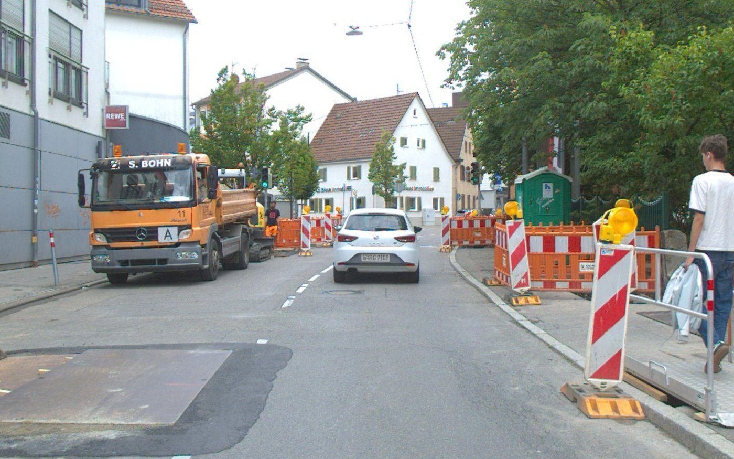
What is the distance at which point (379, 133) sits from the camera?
71204mm

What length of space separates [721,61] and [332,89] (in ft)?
223

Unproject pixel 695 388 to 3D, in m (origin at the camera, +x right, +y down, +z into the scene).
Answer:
(2.41, 1.11, 6.28)

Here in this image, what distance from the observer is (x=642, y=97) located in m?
12.8

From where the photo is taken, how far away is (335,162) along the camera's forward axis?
2842 inches

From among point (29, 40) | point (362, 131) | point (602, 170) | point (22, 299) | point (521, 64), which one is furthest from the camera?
point (362, 131)

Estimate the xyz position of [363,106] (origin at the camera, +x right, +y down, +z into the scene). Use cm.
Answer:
(-30, -1055, 7592)

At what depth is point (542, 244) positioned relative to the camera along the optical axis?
44.8ft

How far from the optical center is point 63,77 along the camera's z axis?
2286cm

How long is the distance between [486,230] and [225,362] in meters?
28.5

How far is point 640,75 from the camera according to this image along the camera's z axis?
13.5m

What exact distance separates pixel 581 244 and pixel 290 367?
6.79m

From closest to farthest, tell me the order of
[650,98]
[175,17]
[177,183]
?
[650,98] < [177,183] < [175,17]

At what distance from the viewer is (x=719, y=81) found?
507 inches

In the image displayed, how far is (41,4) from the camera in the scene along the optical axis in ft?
70.5

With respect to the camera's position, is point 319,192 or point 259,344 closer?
point 259,344

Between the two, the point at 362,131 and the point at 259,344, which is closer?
the point at 259,344

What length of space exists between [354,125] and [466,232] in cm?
4087

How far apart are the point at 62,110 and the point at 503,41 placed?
40.9 ft

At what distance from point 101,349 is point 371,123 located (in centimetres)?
6494

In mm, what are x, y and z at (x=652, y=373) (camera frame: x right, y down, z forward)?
(2376, 1139, 7101)

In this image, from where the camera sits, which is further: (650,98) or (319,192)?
(319,192)

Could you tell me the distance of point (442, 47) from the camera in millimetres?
20054
